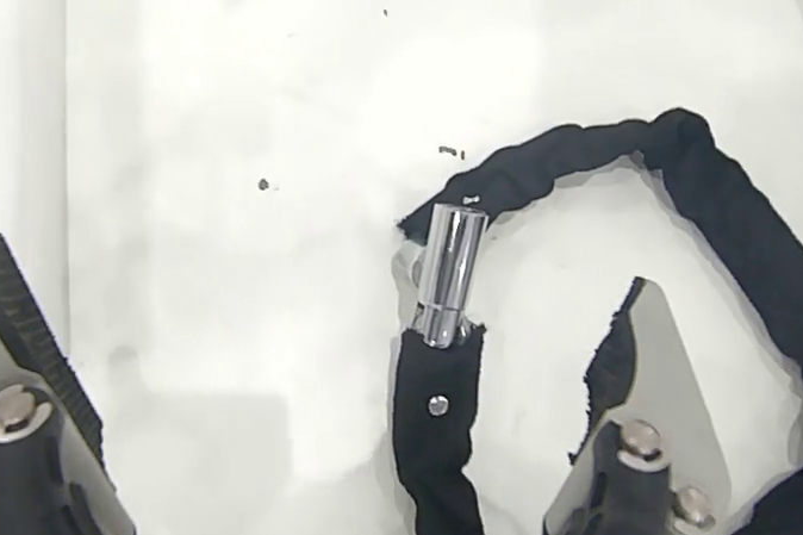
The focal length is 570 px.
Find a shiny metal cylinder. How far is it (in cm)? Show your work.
Position in the image: (447, 262)
Edges: (428, 343), (461, 207)
Size in the image = sqrt((461 - 428)**2 + (343 - 207)**2) = 140 px
Physical size ~ 4.8 cm
Distance = focal length * physical size / size in the image = 570 * 4.8 / 140 = 19.5 cm
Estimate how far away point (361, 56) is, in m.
0.26
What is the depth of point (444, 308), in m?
0.20
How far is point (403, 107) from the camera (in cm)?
25.7
